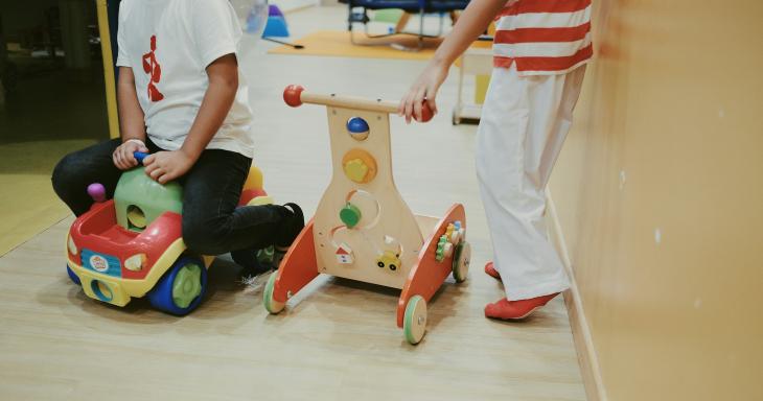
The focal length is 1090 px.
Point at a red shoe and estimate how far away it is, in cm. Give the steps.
Pixel: (516, 307)
Endpoints: (485, 314), (558, 293)
Size in pixels = √((558 − 485)² + (314 − 293)²) = 76 px
Actual size ≈ 15.3 cm
Depth = focal length × actual size / size in pixels = 1090 × 15.3 / 76 = 219.4 cm
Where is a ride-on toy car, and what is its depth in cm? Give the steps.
Pixel: (141, 244)
Endpoints: (68, 267), (271, 201)
Size in pixels = √((271 − 68)² + (267 − 201)²) = 213 px
Actual size ≈ 42.7 cm
Depth = focal length × actual size / size in pixels = 1090 × 42.7 / 213 = 218.5 cm
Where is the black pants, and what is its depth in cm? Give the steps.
Pixel: (199, 199)
Endpoints: (59, 164), (299, 229)
Size in pixels = √((299 − 59)² + (229 − 164)²) = 249 px
Actual size ≈ 51.4 cm
Depth = focal length × actual size / size in pixels = 1090 × 51.4 / 249 = 225.0 cm
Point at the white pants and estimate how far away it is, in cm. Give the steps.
Pixel: (523, 173)
Endpoints: (521, 299), (527, 77)
Size in pixels = √((527 − 521)² + (299 − 77)²) = 222 px
Actual size ≈ 42.9 cm
Depth = focal length × actual size / size in pixels = 1090 × 42.9 / 222 = 210.6 cm
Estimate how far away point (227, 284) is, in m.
2.352
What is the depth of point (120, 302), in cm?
216.1
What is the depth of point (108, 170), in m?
2.322
